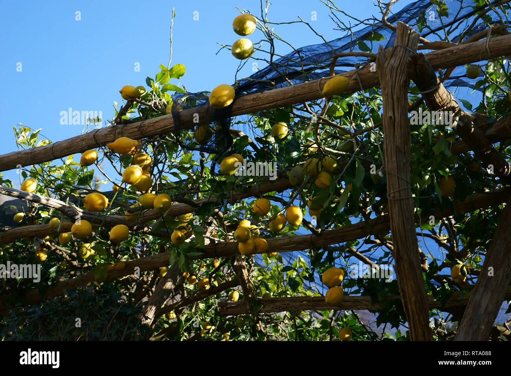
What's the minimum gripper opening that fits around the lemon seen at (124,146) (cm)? 6.1 cm
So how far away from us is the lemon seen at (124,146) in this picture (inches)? 86.6 in
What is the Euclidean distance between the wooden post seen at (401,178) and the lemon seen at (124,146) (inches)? 38.5 in
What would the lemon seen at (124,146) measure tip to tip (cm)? 10.9 cm
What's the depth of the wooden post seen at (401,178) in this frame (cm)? 175.5 cm
